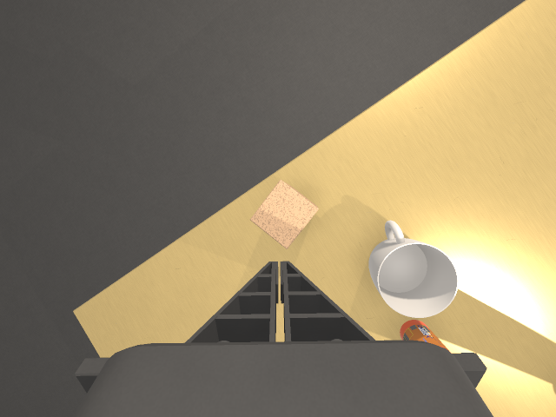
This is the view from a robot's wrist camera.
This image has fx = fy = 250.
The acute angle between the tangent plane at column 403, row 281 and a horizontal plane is 0°.
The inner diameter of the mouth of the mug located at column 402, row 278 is 9.0 cm.
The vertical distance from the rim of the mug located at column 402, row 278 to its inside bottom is 7.0 cm.
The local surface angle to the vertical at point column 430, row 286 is 5°.
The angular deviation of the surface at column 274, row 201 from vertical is 90°.
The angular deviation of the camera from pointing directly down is 8°.
